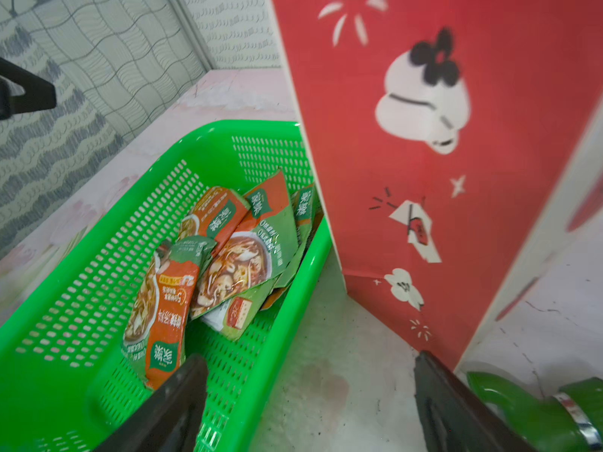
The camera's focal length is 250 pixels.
Prompt: Distance of the point at (477, 270) from the lens? Answer in centimeters. Roughly is fine.
Response: approximately 11 cm

Prompt: how far is the point at (228, 152) from the point at (60, 107) in real life
Answer in centimeters. Roughly is fine.
Response: approximately 48 cm

Prompt: Distance of the point at (523, 198) from the lens? Answer in centimeters. Roughly is fine.
Response: approximately 7 cm

Prompt: Say whether the point at (228, 152) is located less than 19 cm from the camera that shot this.
Response: no

Prompt: Is it the point at (60, 107) or the point at (502, 229) that's farther from the camera?
Response: the point at (60, 107)

Prompt: What's the camera's distance to the point at (140, 184)? Answer in centimeters. Roughly is fine.
Response: approximately 32 cm

